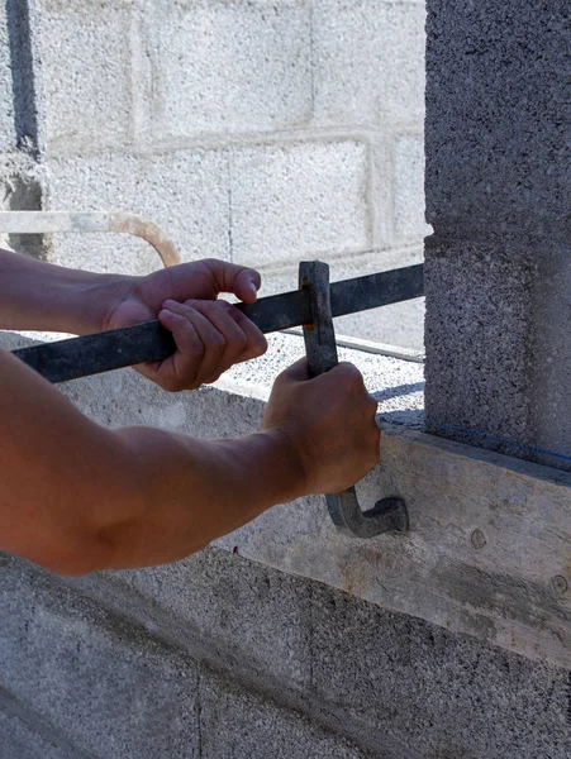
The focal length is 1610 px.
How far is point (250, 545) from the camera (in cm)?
190.7
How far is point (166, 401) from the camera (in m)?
2.00
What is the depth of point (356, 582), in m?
1.78
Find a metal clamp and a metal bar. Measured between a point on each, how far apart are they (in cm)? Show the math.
Metal clamp: at (322, 364), depth: about 167.7 cm
Metal bar: at (261, 314), depth: about 165.6 cm
Gap across the image: about 8.2 cm
Depth gap = 167.7 - 165.6 = 2.1 cm
Straight-line distance = sqrt(gap across the image^2 + depth gap^2) = sqrt(8.2^2 + 2.1^2) = 8.5 cm
